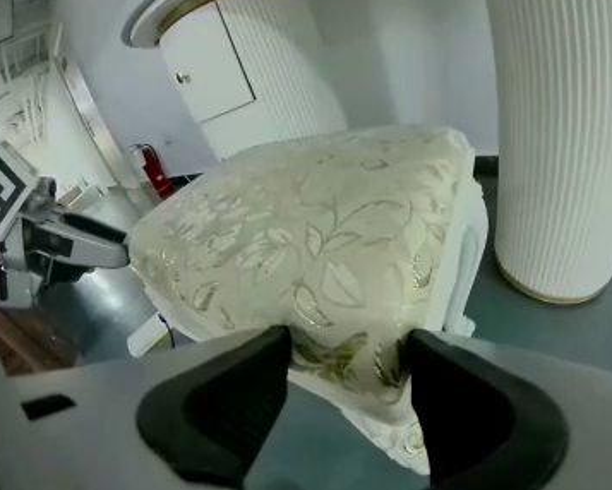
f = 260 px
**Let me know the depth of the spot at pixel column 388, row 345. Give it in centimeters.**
I'd say 10.3 cm.

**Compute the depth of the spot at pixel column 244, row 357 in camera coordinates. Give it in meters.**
Looks like 0.085 m.

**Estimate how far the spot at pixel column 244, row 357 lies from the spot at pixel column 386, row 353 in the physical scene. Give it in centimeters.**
It's about 5.6 cm.

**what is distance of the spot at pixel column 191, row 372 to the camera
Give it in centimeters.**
Estimated at 7.6 cm.

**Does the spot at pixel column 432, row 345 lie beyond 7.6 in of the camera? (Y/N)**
N.

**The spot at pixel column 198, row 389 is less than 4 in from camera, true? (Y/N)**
Y.

